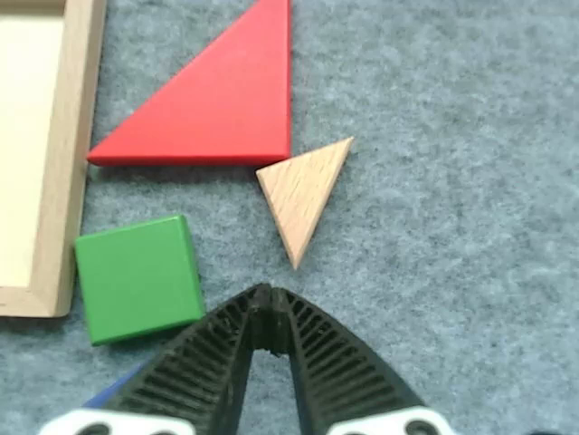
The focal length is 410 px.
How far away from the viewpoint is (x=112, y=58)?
0.492ft

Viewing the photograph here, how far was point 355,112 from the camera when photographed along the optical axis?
0.481 feet

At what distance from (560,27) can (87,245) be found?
18.5 centimetres

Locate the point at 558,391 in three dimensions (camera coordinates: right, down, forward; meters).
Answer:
(0.084, 0.056, 0.132)

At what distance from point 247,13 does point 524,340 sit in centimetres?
14.5

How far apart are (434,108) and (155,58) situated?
10.3 cm

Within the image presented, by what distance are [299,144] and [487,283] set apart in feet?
0.260

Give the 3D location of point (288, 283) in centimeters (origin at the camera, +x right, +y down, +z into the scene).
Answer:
(-0.4, 2.2, 13.7)

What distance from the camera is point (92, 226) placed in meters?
0.140

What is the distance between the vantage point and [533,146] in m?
0.145

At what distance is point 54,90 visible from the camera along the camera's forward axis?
5.43 inches

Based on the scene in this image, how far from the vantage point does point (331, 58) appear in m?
0.150

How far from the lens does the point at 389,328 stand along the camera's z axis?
0.443ft

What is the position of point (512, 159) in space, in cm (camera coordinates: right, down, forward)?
(7.5, -2.1, 14.4)

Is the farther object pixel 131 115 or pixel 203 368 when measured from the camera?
pixel 131 115

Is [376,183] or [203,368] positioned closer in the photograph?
[203,368]

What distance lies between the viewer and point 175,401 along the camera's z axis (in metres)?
0.080

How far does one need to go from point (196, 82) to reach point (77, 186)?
5.2 centimetres

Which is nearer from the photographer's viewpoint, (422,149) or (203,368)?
(203,368)

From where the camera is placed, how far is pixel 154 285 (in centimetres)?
12.7

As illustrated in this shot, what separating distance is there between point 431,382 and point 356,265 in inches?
1.75
